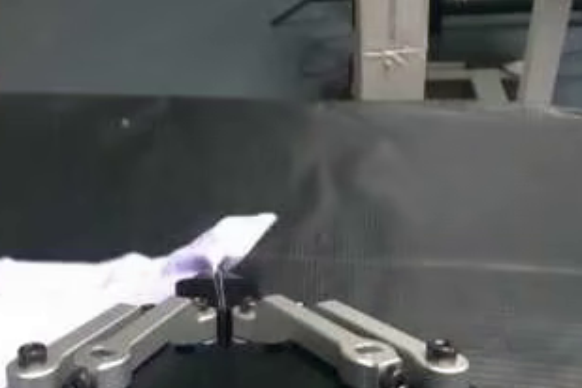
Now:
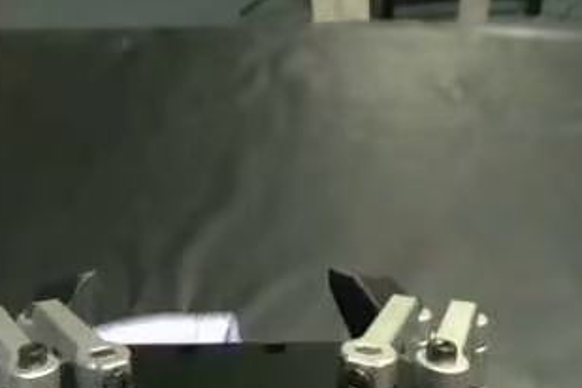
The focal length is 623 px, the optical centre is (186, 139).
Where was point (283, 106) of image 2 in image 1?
[363, 264]
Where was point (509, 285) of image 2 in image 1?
out of view
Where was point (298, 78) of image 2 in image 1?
[383, 208]
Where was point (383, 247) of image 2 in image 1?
out of view
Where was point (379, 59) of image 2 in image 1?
[507, 177]
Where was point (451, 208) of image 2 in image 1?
out of view
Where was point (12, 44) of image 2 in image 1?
out of view
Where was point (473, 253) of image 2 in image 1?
out of view
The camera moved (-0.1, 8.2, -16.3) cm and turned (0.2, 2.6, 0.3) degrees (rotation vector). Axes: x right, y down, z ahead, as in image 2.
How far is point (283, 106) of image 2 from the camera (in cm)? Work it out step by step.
In image 1: (363, 264)
Lens distortion: small
Without the rotation = (363, 264) rotated by (-0.2, -2.6, -0.3) degrees = (334, 264)
Shift in y = 264 - 106 = 158 px
Pixels from centre = 264 - 139 = 125 px
Depth = (focal length * move down - pixels from centre * move ahead) / shift = (623 * 8.2 - 125 * (-16.3)) / 158 = (5108.6 - (-2037.5)) / 158 = 7146.1 / 158 = 45.2 cm
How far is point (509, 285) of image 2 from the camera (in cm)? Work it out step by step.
In image 1: out of view, so can't triangulate
Depth: about 29.9 cm
